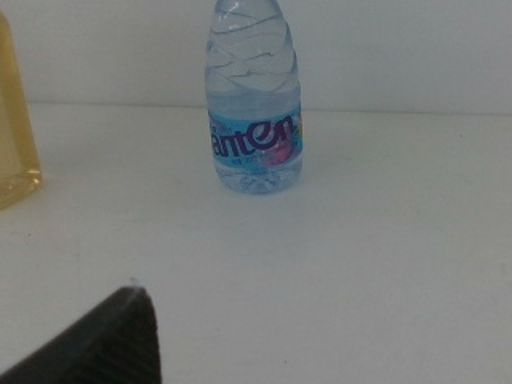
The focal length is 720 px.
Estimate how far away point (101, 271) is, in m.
0.44
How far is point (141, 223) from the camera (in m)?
0.48
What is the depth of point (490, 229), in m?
0.48
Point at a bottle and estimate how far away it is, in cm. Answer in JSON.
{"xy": [253, 92], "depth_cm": 48.4}
